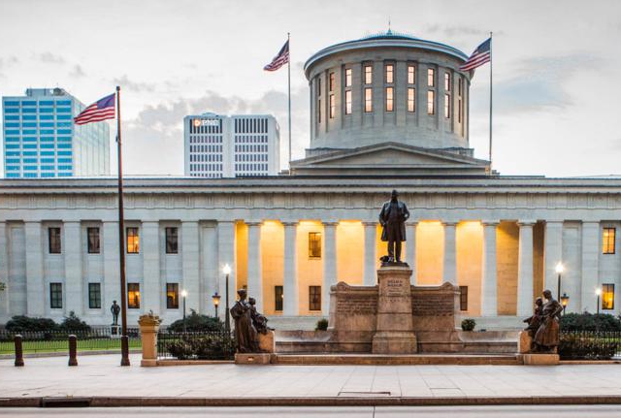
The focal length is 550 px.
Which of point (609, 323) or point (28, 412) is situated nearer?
point (28, 412)

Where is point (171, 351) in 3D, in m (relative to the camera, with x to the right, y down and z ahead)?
(-4.99, 5.24, 20.94)

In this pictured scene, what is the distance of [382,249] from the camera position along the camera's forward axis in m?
49.8

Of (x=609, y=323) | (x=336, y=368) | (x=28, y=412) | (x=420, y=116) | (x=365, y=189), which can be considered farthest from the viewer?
(x=420, y=116)

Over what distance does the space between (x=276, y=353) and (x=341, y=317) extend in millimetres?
3176

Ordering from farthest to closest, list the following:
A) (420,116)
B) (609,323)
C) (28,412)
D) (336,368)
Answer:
(420,116) → (609,323) → (336,368) → (28,412)

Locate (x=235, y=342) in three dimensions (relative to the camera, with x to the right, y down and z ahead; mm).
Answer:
(-2716, 5020, 21080)

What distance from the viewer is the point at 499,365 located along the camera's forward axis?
18.1 meters

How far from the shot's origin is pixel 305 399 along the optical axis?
12463 mm

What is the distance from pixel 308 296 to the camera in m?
52.3

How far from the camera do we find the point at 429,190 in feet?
156

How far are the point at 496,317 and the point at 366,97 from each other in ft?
91.1

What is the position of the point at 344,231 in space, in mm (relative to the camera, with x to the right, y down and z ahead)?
(3396, 2119, 51820)

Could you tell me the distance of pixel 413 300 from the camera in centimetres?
2226

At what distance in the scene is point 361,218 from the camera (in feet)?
161

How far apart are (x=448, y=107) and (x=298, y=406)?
5437cm

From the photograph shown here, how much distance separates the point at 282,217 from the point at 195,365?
3045 cm

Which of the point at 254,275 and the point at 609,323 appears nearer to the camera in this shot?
the point at 609,323

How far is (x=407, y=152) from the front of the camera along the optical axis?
53.3 meters

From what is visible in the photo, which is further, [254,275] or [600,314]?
[254,275]

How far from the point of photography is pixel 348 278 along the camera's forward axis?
51558 millimetres

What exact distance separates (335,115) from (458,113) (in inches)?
557

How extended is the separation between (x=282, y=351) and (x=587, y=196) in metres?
35.0
